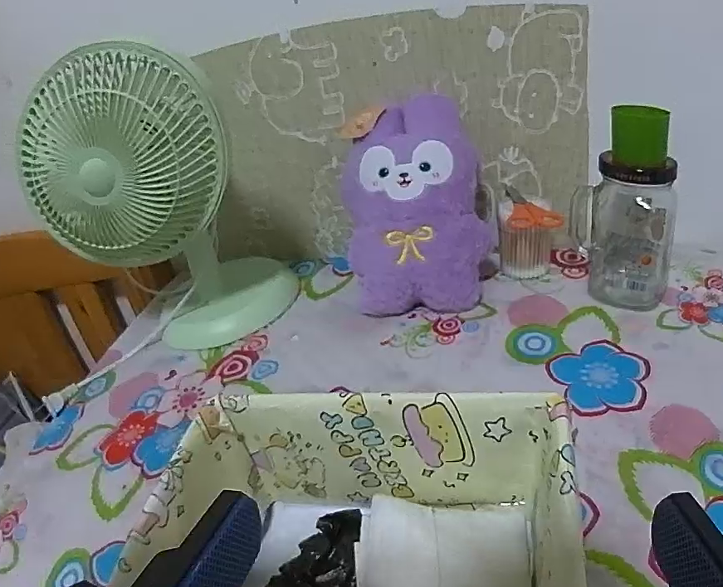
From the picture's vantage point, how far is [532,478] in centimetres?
24.9

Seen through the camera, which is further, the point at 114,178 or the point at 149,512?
the point at 114,178

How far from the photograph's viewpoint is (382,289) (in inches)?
19.11

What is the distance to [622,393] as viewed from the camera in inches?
13.61

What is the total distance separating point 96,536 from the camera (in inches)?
12.82

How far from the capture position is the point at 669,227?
39.0 cm

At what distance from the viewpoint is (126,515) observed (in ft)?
1.118

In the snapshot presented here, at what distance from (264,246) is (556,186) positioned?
1.218 ft

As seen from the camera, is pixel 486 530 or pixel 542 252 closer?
pixel 486 530

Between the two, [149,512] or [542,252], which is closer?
[149,512]

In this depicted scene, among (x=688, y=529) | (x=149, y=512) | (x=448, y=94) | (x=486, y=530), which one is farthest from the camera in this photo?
(x=448, y=94)

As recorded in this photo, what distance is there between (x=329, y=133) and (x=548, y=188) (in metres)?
0.255

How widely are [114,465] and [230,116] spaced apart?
1.342 ft

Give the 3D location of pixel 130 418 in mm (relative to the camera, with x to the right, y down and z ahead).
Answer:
(-225, 110, 444)

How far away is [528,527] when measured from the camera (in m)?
0.246

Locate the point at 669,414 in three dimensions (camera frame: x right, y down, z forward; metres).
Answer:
(0.222, 0.085, 0.315)

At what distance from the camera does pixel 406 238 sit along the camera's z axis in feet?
1.544

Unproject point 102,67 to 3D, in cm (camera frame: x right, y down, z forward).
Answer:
(-22.0, -18.9, 35.5)

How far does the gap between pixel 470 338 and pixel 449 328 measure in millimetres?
27

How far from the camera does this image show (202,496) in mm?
250

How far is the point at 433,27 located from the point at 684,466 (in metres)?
0.469

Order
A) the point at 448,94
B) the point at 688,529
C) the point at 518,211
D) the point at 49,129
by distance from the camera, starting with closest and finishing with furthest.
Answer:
the point at 688,529
the point at 49,129
the point at 518,211
the point at 448,94

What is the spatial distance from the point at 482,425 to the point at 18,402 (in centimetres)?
102.3
